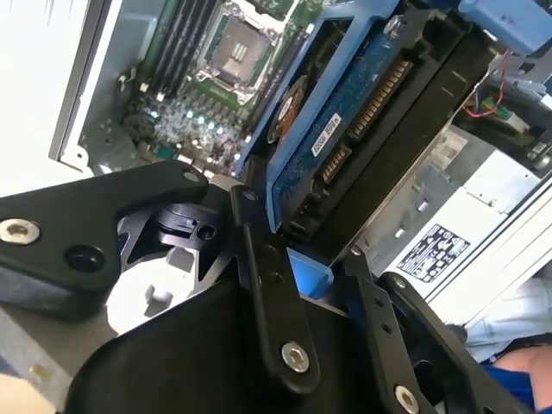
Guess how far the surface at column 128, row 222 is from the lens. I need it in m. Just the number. 0.090
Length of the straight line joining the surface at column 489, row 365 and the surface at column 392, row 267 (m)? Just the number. 0.709
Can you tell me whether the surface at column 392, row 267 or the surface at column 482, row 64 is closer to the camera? surface at column 482, row 64
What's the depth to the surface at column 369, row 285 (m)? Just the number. 0.104
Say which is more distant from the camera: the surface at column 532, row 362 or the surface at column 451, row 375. surface at column 532, row 362
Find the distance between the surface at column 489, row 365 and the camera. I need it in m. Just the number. 0.843
